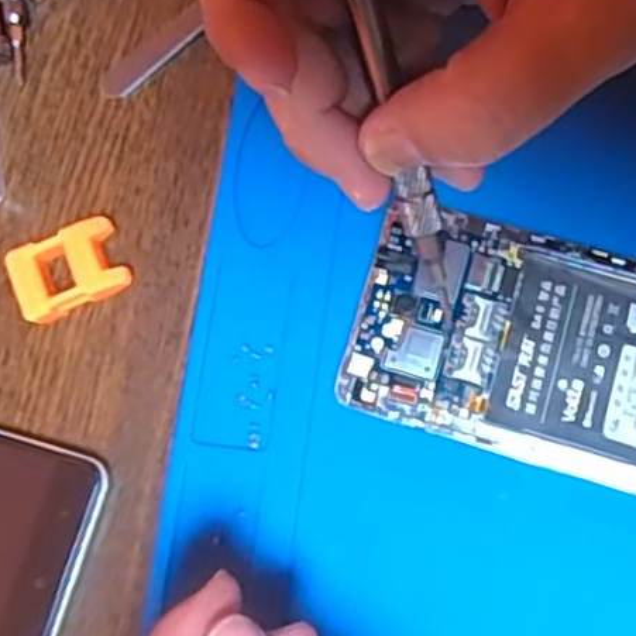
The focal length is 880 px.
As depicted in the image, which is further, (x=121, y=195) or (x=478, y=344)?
(x=121, y=195)

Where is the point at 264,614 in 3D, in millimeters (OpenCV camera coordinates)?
(-15, 88, 285)

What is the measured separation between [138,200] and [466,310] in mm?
120

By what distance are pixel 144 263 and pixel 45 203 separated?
1.61 inches

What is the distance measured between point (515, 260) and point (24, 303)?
6.25 inches

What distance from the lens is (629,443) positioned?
274 millimetres

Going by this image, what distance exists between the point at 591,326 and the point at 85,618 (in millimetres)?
182

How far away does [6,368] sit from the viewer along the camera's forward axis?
1.027ft

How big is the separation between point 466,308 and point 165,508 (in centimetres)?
11.4

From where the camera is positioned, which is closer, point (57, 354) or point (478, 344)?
point (478, 344)

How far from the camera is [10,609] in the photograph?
0.967ft

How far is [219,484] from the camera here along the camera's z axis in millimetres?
296

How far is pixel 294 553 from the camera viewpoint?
289mm

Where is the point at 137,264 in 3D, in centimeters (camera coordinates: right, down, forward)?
(-6.0, -1.9, 31.0)

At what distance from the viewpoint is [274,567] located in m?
0.288

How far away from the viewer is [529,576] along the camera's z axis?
283 millimetres

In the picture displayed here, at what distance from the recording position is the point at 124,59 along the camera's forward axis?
12.52 inches

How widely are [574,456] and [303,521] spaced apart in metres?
0.087

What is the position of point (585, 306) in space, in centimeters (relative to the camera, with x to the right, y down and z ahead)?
(8.7, -0.3, 28.2)

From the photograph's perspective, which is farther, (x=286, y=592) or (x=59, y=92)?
(x=59, y=92)

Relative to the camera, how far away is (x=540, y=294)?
0.929 feet
